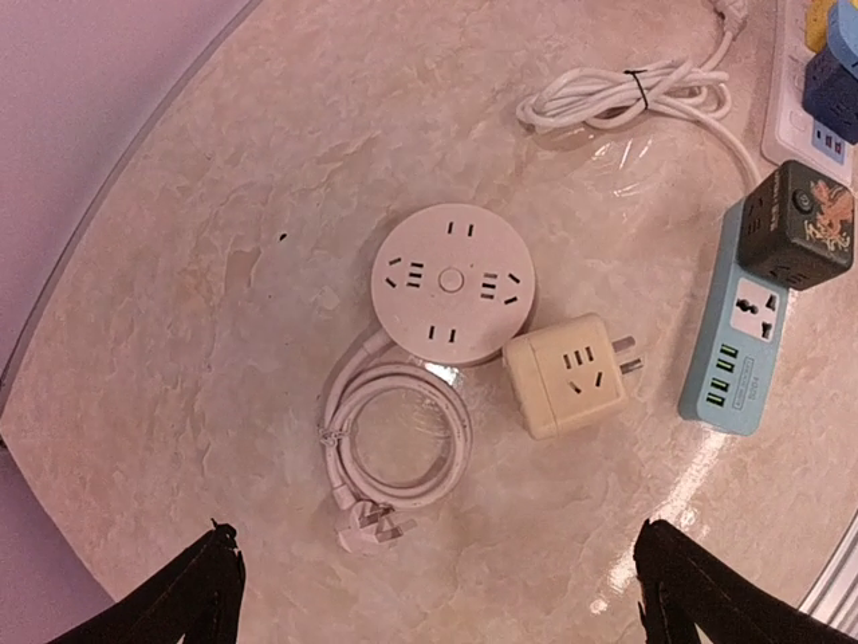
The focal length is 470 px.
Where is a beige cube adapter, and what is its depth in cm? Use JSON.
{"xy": [565, 369], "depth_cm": 24.0}
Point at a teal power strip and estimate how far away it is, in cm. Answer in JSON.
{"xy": [728, 381], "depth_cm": 24.9}
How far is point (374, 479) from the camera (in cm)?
30.2
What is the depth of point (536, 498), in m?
0.286
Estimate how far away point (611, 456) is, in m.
0.283
